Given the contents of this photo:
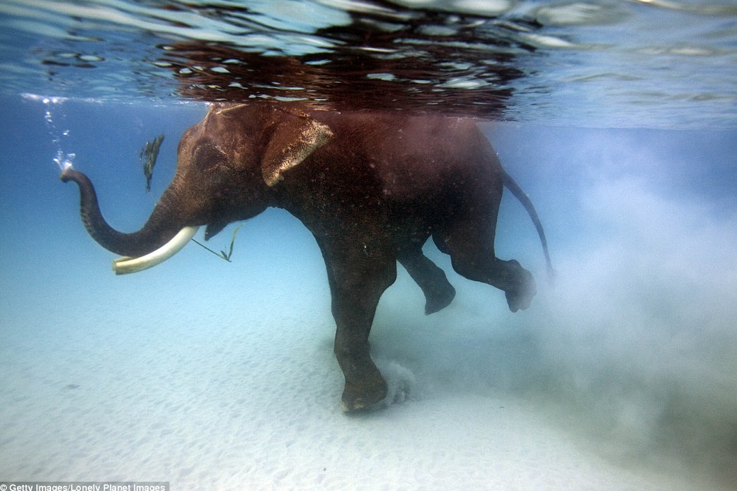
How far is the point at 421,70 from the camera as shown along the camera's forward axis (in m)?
5.15

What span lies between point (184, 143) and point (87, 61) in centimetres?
295

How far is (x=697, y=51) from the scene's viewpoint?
5038mm

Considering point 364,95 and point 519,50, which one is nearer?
point 519,50

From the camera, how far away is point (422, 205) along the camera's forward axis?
4848 millimetres

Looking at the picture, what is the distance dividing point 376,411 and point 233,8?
4952 mm

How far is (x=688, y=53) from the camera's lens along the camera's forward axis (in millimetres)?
5159

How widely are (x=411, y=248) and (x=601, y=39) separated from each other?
3301 millimetres

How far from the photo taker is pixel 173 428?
5.37 m

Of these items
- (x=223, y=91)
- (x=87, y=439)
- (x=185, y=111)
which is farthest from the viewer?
(x=185, y=111)

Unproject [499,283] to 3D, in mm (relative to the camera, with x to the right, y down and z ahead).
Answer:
(1893, 541, 5681)

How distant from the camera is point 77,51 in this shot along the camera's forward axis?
18.2 feet

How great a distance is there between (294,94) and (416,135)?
2.77 metres

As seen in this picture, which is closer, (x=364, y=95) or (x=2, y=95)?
(x=364, y=95)

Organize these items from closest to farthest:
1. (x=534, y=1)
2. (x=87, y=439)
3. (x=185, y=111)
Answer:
1. (x=534, y=1)
2. (x=87, y=439)
3. (x=185, y=111)

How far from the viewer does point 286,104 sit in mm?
7145

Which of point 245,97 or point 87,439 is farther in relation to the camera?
point 245,97

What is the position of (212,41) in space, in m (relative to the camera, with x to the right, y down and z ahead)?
(-1.74, -2.28, 4.43)

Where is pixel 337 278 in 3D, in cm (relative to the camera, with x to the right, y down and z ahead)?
(-38, 41, 493)

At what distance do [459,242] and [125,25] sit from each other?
4.53 meters

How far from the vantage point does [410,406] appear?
5.50 m

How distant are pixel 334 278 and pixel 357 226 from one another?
866mm

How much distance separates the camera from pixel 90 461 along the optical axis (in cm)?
477
